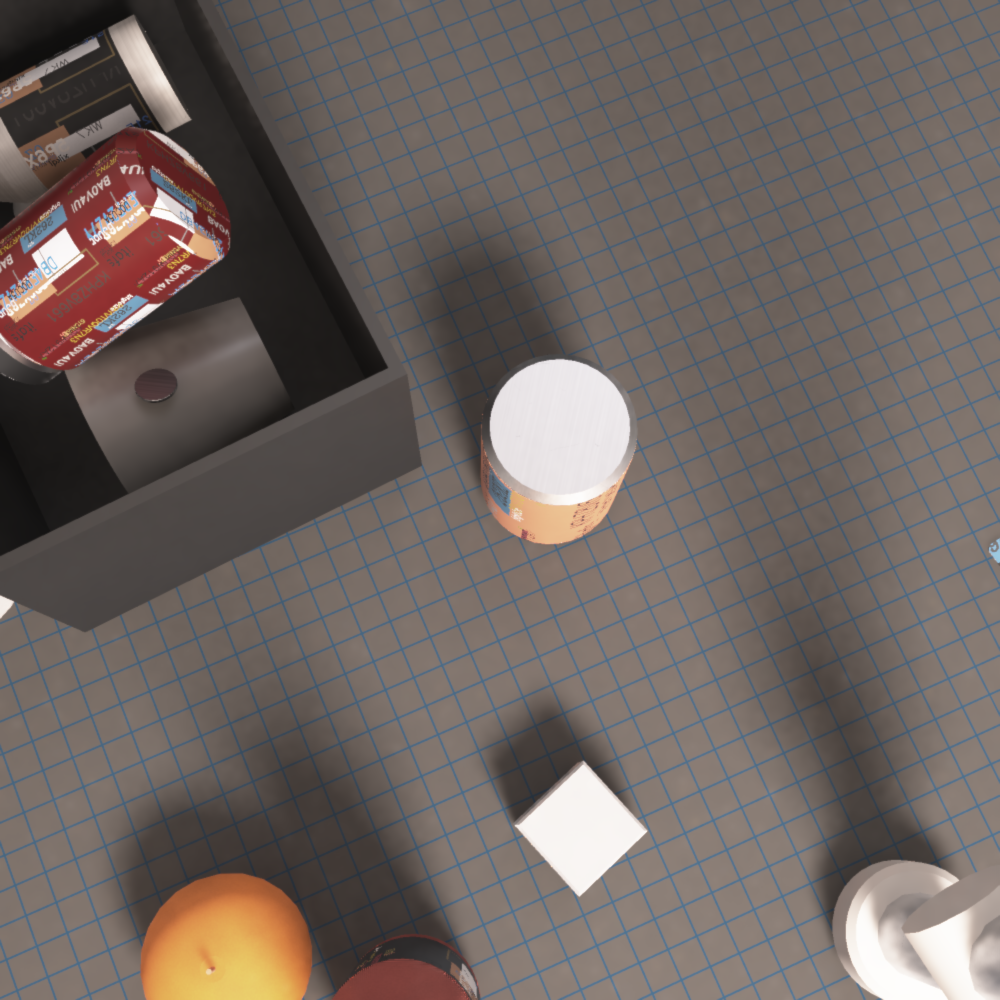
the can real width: 7.2 cm
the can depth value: 66.5 cm
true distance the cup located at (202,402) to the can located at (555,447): 17.7 cm
